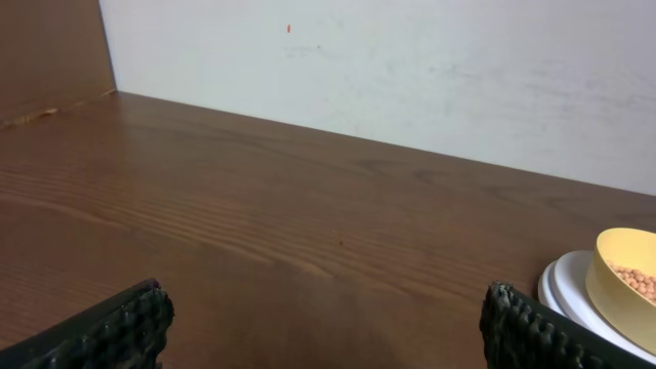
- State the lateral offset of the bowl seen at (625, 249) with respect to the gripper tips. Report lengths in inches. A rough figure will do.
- 11 inches to the right
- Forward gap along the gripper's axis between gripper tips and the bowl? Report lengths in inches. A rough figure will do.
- Roughly 7 inches
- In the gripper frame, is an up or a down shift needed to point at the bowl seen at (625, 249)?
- Down
